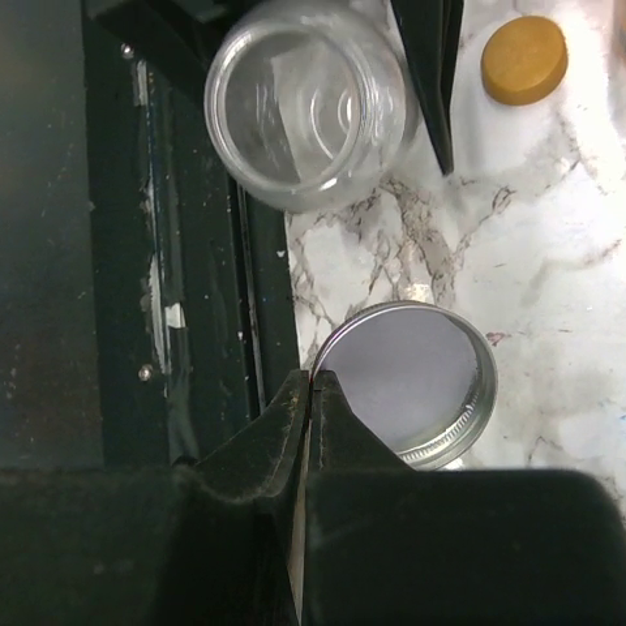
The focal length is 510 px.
For alignment with the silver lid, is a rightward move of the end effector required? True or false?
true
remaining TCP advance to the jar at (312, 104) (centimeters)?
The gripper's remaining advance to be level with the jar at (312, 104) is 9.6 centimeters.
